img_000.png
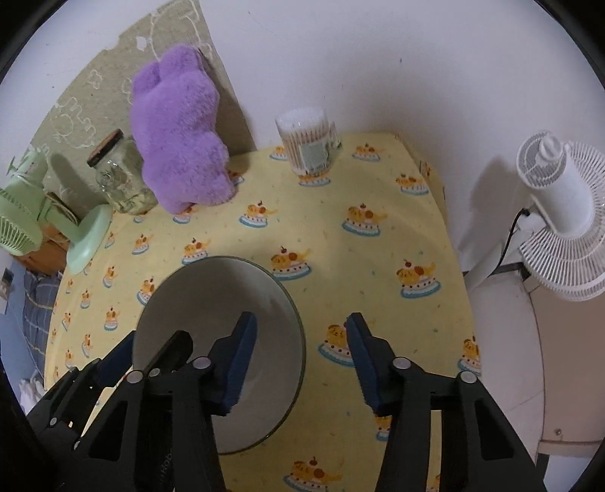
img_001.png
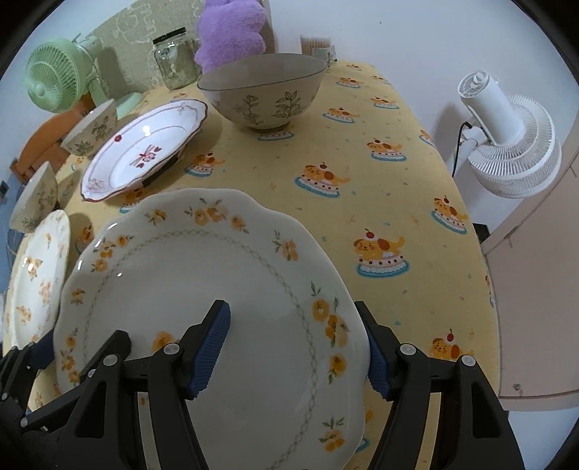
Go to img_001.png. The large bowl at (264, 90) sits 0.140 m from the camera.
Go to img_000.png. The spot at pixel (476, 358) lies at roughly 0.139 m from the camera.
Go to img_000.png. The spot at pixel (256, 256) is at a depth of 0.228 m.
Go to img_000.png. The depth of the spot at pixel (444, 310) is 0.164 m.
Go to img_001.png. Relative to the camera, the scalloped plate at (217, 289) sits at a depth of 0.127 m.
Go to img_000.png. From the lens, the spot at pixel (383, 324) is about 0.172 m away.
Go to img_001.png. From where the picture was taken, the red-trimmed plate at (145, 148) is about 0.222 m away.
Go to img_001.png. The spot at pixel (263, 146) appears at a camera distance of 0.202 m.
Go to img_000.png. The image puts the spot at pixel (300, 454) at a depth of 0.133 m.
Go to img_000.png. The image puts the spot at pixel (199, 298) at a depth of 0.156 m.
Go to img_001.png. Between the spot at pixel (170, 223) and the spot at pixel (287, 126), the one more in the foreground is the spot at pixel (170, 223).
